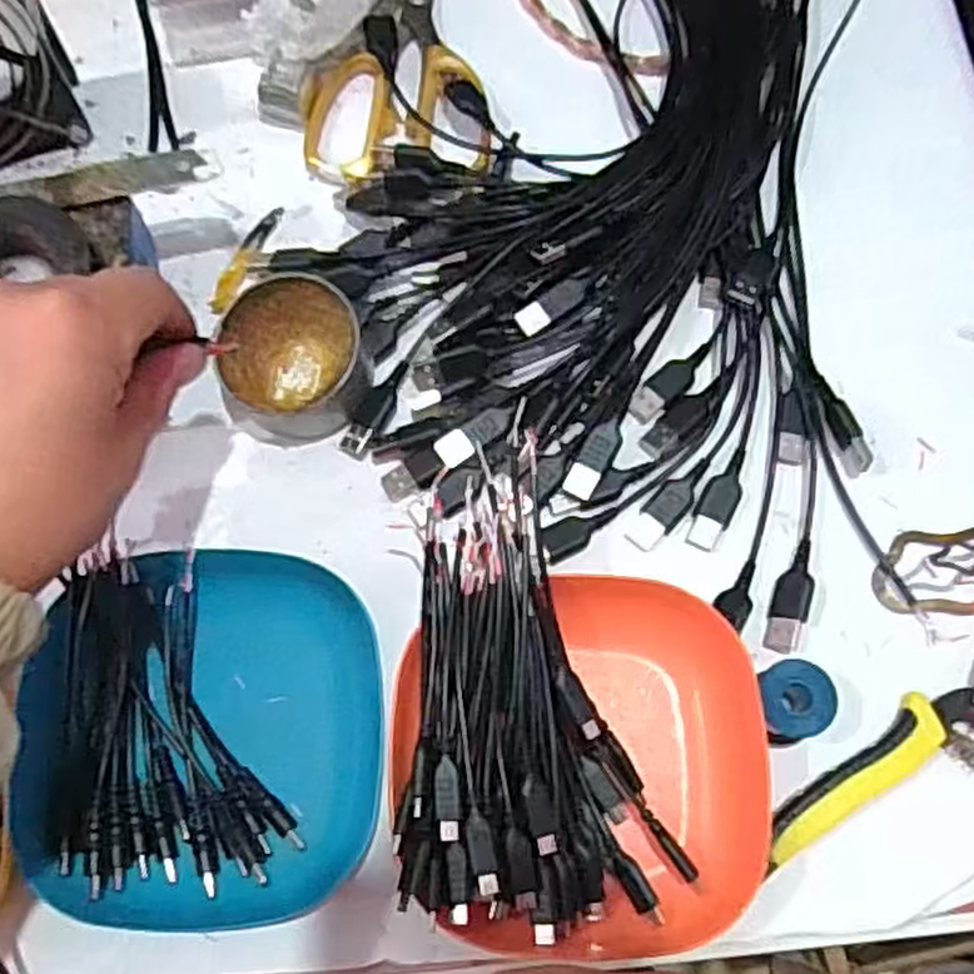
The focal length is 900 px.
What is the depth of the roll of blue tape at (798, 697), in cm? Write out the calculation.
Edge pixels: (789, 658), (789, 746)
Physical span ≈ 3.5 cm
Apparent span = 746 - 658 = 88 px
Depth = focal length * physical span / apparent span = 900 * 3.5 / 88 = 35.8 cm
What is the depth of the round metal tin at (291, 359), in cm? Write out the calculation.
Edge pixels: (291, 273), (291, 445)
Physical span ≈ 7.5 cm
Apparent span = 445 - 273 = 172 px
Depth = focal length * physical span / apparent span = 900 * 7.5 / 172 = 39.2 cm
